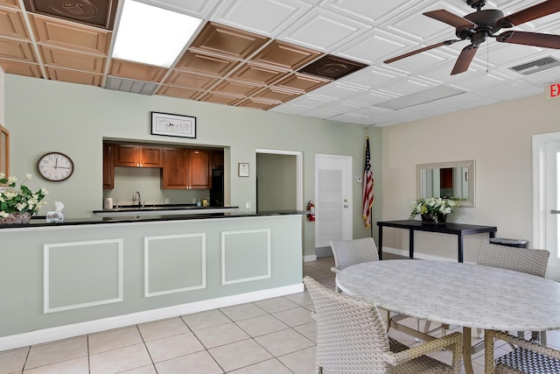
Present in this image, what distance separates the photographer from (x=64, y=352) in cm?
273

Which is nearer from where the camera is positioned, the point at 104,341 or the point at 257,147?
the point at 104,341

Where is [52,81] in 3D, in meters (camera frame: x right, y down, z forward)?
(-2.92, -1.35, 4.28)

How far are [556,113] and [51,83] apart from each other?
675cm

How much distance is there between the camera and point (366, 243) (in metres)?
3.11

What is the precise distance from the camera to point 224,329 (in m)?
3.17

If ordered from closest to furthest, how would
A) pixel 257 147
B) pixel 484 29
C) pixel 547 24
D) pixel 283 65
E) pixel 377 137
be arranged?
pixel 484 29 < pixel 547 24 < pixel 283 65 < pixel 257 147 < pixel 377 137

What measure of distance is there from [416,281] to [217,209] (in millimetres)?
3873

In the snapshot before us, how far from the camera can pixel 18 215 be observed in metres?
2.87

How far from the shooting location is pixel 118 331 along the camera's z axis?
313 centimetres

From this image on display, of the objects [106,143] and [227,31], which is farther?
[106,143]

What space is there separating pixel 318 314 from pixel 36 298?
2604 millimetres

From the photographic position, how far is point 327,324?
5.45 ft

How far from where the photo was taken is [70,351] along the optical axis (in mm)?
2744

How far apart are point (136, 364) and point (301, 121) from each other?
4797mm

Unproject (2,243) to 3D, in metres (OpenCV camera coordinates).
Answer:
(-2.31, 0.47, 2.78)

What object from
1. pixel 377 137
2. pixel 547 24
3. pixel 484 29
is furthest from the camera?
pixel 377 137

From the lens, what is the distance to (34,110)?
4195 millimetres

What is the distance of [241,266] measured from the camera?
12.8 ft

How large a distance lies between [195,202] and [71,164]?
3486mm

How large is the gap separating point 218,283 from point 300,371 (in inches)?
63.2

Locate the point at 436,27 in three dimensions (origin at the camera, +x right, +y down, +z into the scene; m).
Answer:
(1.36, -1.38, 2.89)

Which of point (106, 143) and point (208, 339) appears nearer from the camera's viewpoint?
point (208, 339)
